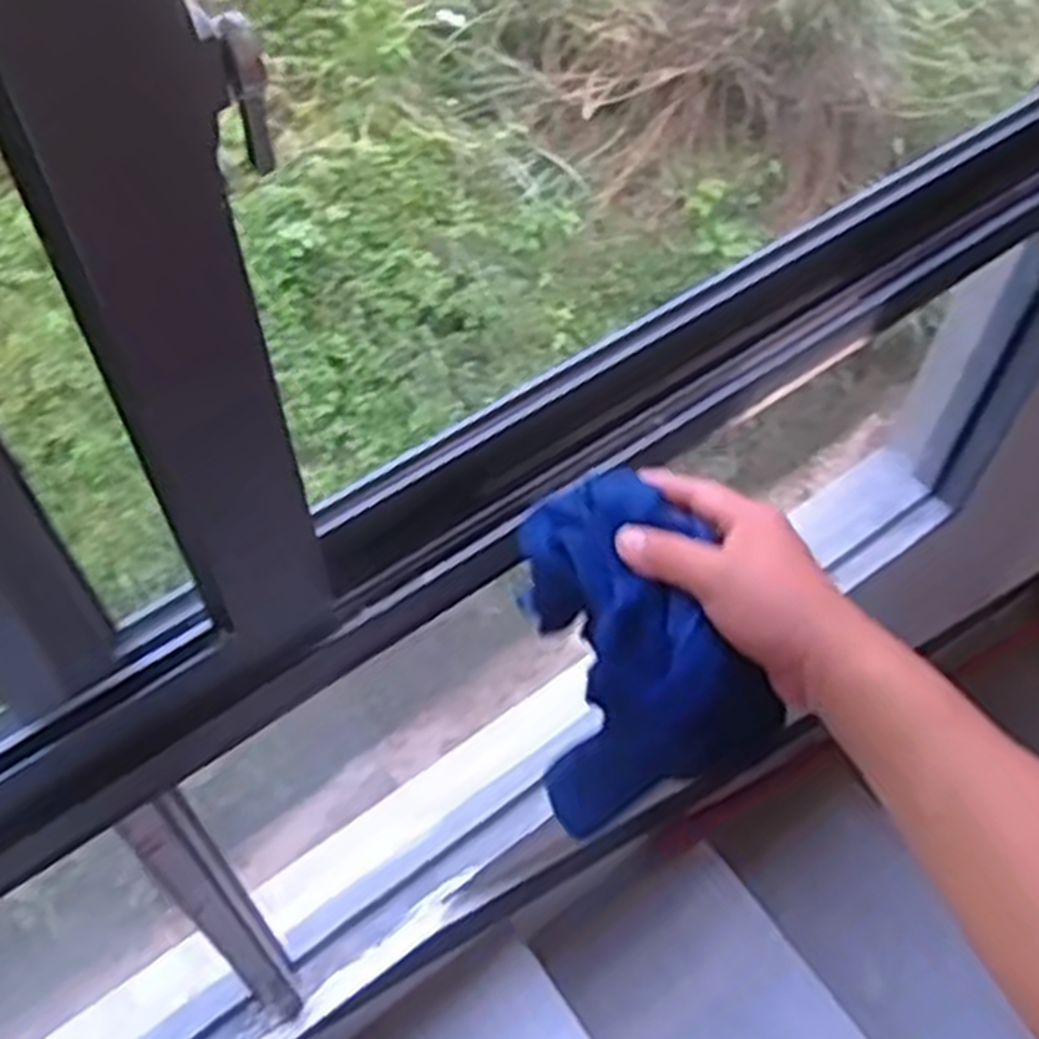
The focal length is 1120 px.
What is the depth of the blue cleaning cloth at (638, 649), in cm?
57.4
